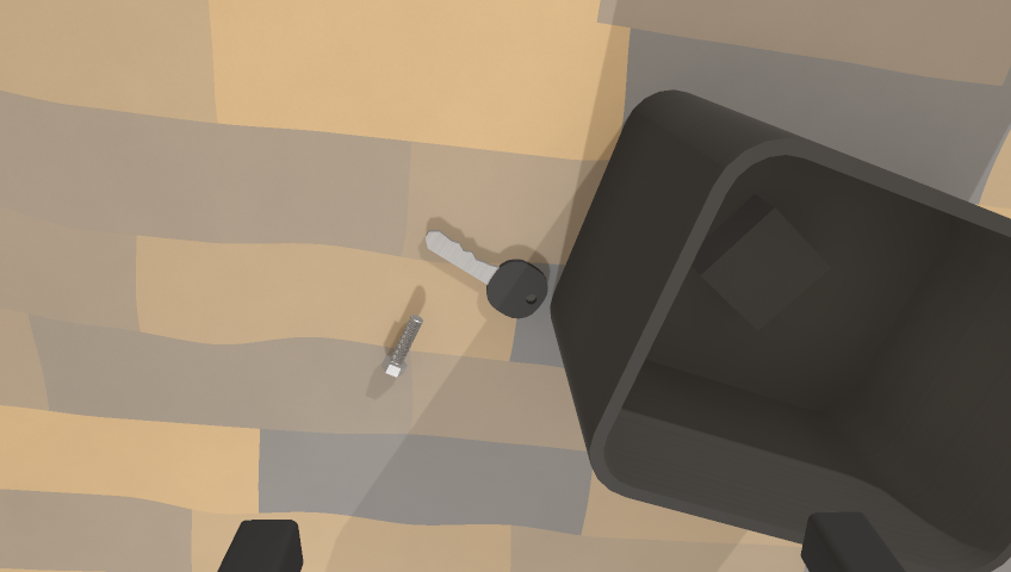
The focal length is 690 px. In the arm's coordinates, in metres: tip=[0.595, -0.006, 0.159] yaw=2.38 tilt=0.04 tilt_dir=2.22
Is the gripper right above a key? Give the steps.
Key: at (497, 279)
Going straight down, the gripper lands at: (507, 259)
Offset right in the picture ≈ -0.004 m
Offset up in the picture ≈ -0.006 m
Picture right, in the arm's axes = (cos(yaw), sin(yaw)) = (cos(2.38), sin(2.38)) = (-0.724, 0.690)
Picture up, in the arm's axes = (-sin(yaw), cos(yaw)) = (-0.690, -0.724)
Move = offset right × picture right + offset up × picture up = -0.004 × (-0.724, 0.690) + (-0.006) × (-0.690, -0.724) = (0.007, 0.002) m
New position = tip + move = (0.595, -0.006) + (0.007, 0.002) = (0.602, -0.004) m
Distance to move = √(0.007² + 0.002²) = 0.007 m
Lined up (within 0.02 m)? 0.007 < 0.02, so yes
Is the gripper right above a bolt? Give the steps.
Bolt: at (404, 343)
Going straight down, the gripper lands at: (507, 259)
Offset right in the picture ≈ -0.039 m
Offset up in the picture ≈ -0.030 m
Picture right, in the arm's axes = (cos(yaw), sin(yaw)) = (cos(2.38), sin(2.38)) = (-0.724, 0.690)
Picture up, in the arm's axes = (-sin(yaw), cos(yaw)) = (-0.690, -0.724)
Move = offset right × picture right + offset up × picture up = -0.039 × (-0.724, 0.690) + (-0.030) × (-0.690, -0.724) = (0.049, -0.005) m
New position = tip + move = (0.595, -0.006) + (0.049, -0.005) = (0.644, -0.011) m
Distance to move = √(0.049² + (-0.005)²) = 0.049 m
Lined up (within 0.02 m)? 0.049 ≥ 0.02, so no
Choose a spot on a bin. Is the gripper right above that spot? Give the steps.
Bin: at (824, 375)
Going straight down, the gripper lands at: (507, 259)
Offset right in the picture ≈ 0.125 m
Offset up in the picture ≈ -0.050 m
Picture right, in the arm's axes = (cos(yaw), sin(yaw)) = (cos(2.38), sin(2.38)) = (-0.724, 0.690)
Picture up, in the arm's axes = (-sin(yaw), cos(yaw)) = (-0.690, -0.724)
Move = offset right × picture right + offset up × picture up = 0.125 × (-0.724, 0.690) + (-0.050) × (-0.690, -0.724) = (-0.056, 0.122) m
New position = tip + move = (0.595, -0.006) + (-0.056, 0.122) = (0.539, 0.116) m
Distance to move = √((-0.056)² + 0.122²) = 0.134 m
Lined up (within 0.02 m)? 0.134 ≥ 0.02, so no
